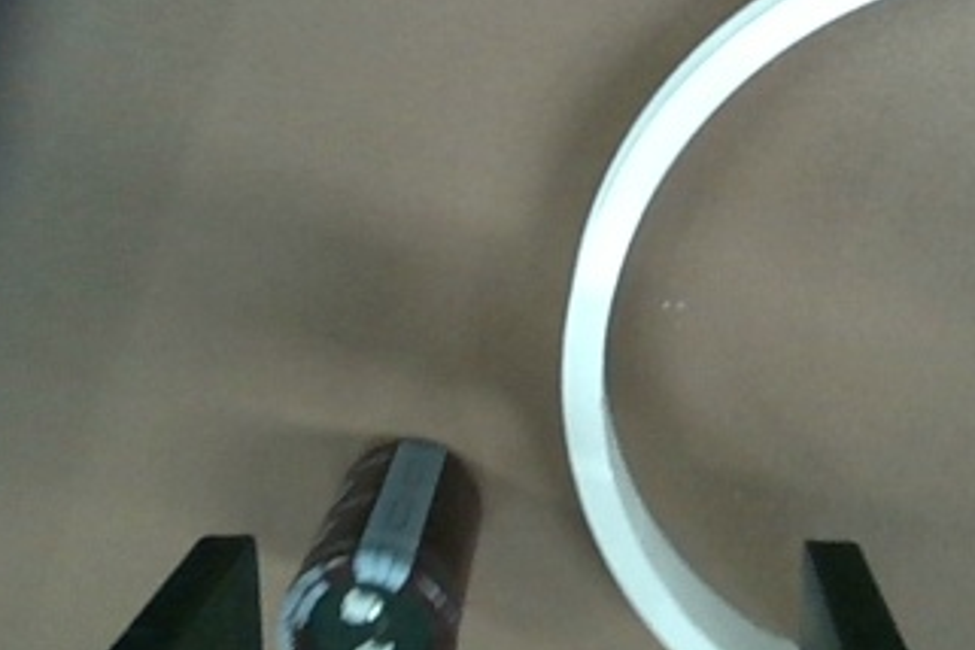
In image pixel coordinates, with x growing rightward, does the capacitor @ (384, 575) have a larger x value than the large white curved clip @ (587, 356)? Answer: no
The arm sets a ruler down so it separates the large white curved clip @ (587, 356) from the capacitor @ (384, 575). Which side of the ruler is the capacitor @ (384, 575) on in the image, left or right? Answer: left
